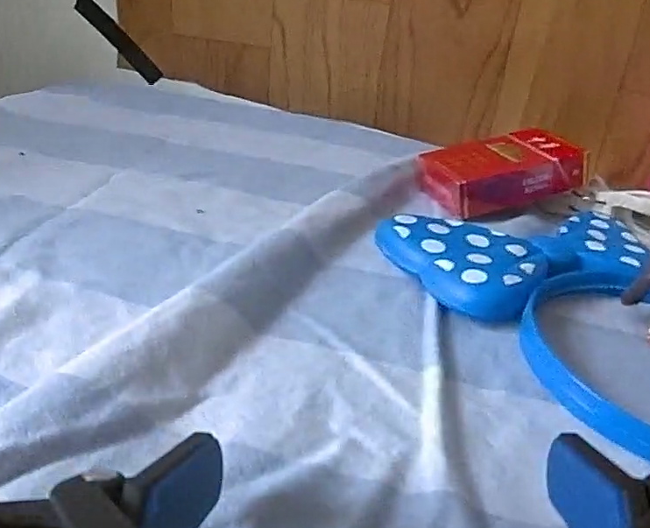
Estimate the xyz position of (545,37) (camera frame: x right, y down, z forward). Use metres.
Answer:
(0.151, -0.161, 0.422)

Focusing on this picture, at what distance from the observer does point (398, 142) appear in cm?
46.4

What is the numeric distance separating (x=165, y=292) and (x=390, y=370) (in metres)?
0.093

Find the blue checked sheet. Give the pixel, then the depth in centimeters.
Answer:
[90, 271], 26.0 centimeters

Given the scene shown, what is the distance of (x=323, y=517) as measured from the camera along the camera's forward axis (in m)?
0.165

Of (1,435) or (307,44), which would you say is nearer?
(1,435)

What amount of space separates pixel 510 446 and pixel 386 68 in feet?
1.103

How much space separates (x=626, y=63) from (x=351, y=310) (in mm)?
305

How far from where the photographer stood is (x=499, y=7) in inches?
16.54

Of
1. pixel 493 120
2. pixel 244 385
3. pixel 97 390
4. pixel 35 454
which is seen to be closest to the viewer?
pixel 35 454

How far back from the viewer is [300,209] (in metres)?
0.334

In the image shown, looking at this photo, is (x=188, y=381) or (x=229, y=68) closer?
(x=188, y=381)

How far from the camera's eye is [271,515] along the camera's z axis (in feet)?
0.537

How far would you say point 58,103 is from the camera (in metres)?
0.462

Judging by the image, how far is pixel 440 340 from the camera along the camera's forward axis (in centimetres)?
24.4

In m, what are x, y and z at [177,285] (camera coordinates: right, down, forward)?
(-0.059, 0.008, 0.258)

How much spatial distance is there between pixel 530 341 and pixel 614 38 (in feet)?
0.949

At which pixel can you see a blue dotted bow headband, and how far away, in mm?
[488,262], 266 mm

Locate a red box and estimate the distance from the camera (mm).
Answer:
[503,168], 349 mm

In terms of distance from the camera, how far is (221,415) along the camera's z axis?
19.7cm
